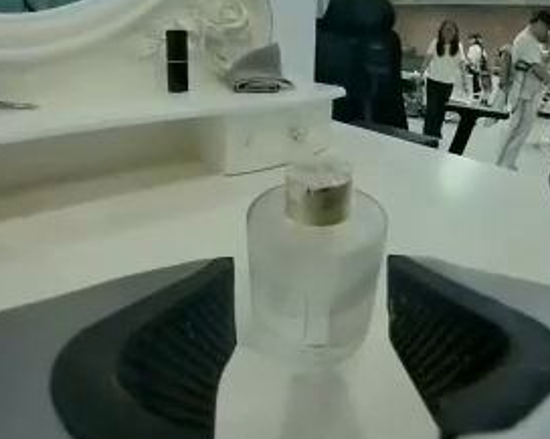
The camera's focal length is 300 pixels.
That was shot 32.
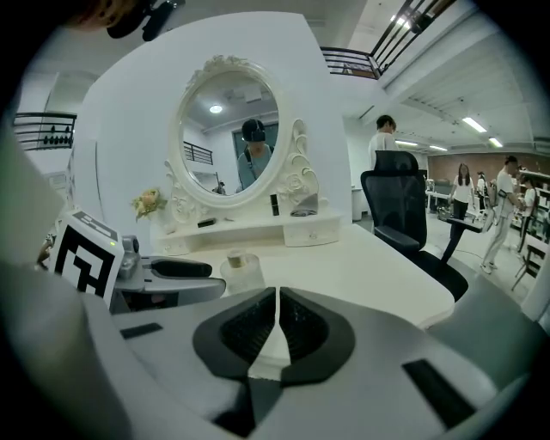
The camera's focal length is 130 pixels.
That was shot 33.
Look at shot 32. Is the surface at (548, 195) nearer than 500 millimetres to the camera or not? Yes
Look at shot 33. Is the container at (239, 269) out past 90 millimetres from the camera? Yes
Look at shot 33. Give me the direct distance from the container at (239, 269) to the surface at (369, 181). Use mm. Just about 899 millimetres.
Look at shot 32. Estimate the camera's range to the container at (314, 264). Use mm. 125 millimetres.
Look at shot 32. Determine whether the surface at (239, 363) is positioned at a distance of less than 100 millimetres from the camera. No
